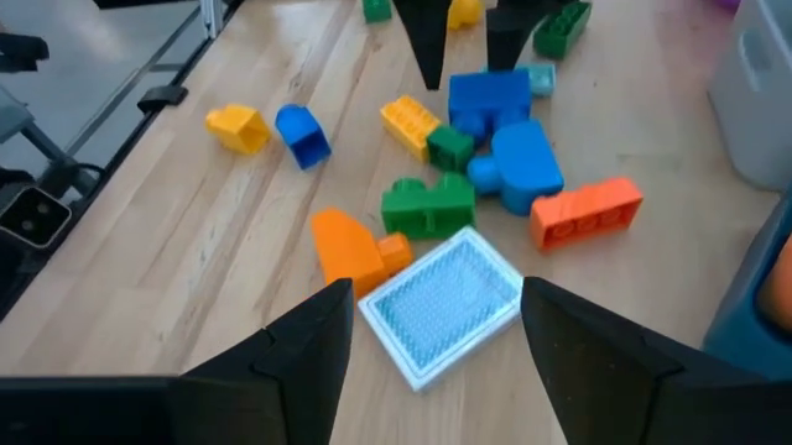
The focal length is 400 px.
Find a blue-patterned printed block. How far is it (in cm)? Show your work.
Location: (447, 304)
Edges: (386, 349), (508, 264)
Size in pixels = sqrt((508 - 386)**2 + (349 - 264)**2) = 149 px
Actual size ~ 9.0 cm
Distance from the camera = focal length * actual size / size in pixels = 400 * 9.0 / 149 = 24.2 cm
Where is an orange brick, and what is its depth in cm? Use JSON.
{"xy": [582, 214], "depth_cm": 24.3}
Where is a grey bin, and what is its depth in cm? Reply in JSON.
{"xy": [751, 79], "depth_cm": 25.3}
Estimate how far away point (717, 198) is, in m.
0.265
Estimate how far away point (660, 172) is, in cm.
28.5
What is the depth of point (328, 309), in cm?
8.3
